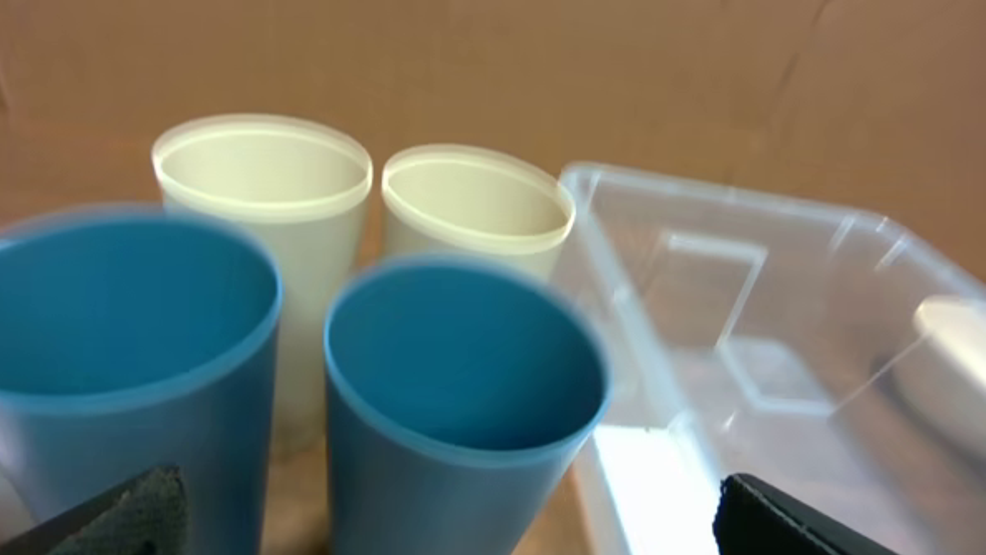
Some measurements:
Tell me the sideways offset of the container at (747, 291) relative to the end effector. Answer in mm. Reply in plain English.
Taken left-right from the claw, the container at (747, 291) is located 242 millimetres right.
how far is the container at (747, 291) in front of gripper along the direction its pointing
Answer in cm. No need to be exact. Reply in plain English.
Looking down the gripper's axis, the fingertips are behind the container at (747, 291) by 34 centimetres.
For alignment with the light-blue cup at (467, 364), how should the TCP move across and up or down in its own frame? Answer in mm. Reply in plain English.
The alignment correction needed for the light-blue cup at (467, 364) in gripper coordinates is 5 millimetres right and 51 millimetres down.
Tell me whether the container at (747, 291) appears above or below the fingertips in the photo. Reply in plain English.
The container at (747, 291) appears above the fingertips in the photo.
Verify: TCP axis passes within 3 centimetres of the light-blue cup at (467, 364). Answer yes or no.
No.
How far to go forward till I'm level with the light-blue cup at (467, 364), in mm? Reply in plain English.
The approach-axis offset between the TCP and the light-blue cup at (467, 364) is 121 millimetres.
